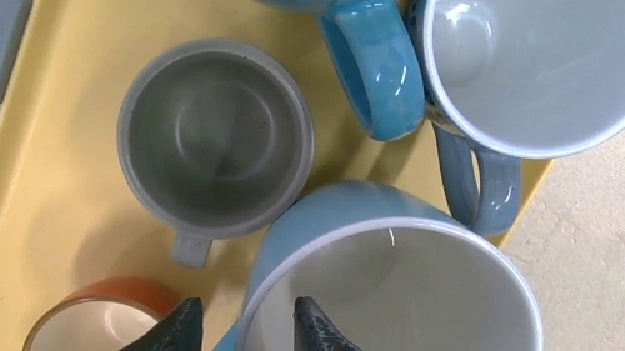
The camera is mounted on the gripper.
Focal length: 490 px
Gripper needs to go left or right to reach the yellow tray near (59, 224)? Left, that's it.
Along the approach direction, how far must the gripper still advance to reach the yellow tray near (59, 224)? The yellow tray near (59, 224) is 72 millimetres ahead.
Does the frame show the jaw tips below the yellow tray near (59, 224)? Yes.
